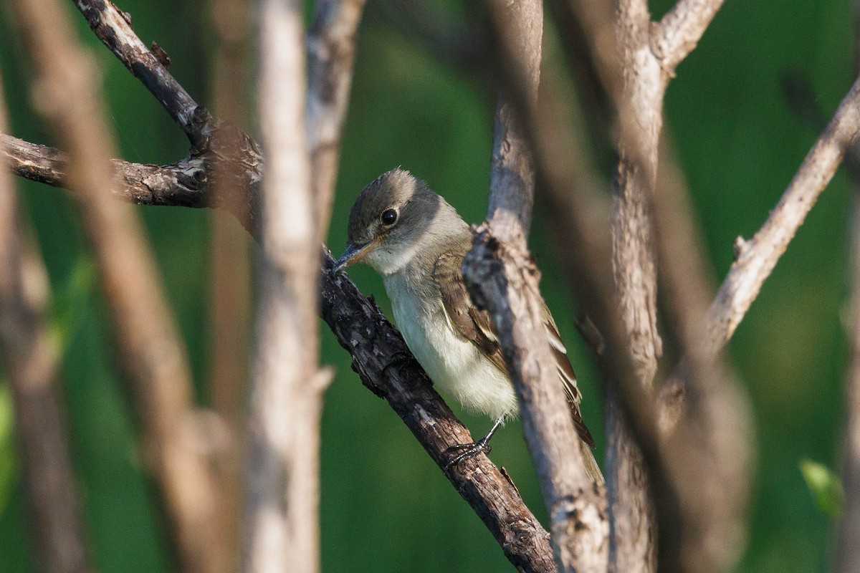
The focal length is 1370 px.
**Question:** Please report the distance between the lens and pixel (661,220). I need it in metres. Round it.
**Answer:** Around 0.21 metres.

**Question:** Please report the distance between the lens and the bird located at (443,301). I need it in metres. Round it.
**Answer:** Around 0.42 metres.

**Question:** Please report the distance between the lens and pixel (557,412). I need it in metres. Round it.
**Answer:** Around 0.24 metres.

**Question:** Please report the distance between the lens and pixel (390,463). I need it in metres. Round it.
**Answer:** Around 0.53 metres.

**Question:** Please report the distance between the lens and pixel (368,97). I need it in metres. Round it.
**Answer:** Around 0.53 metres.

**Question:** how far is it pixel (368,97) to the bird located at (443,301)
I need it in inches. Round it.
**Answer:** Looks like 6 inches.

